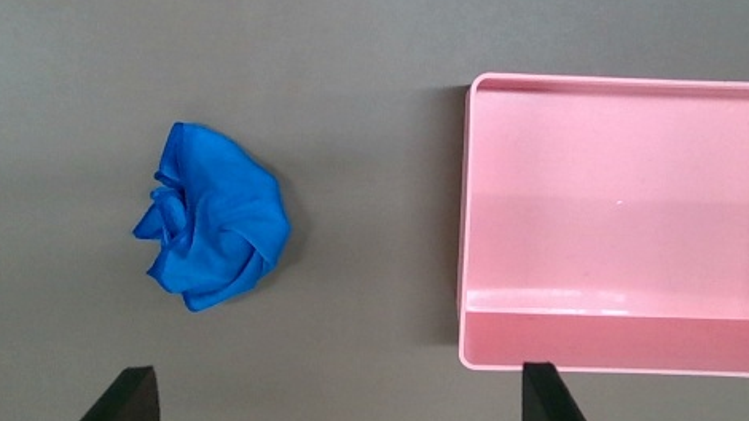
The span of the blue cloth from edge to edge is 12.9 centimeters.
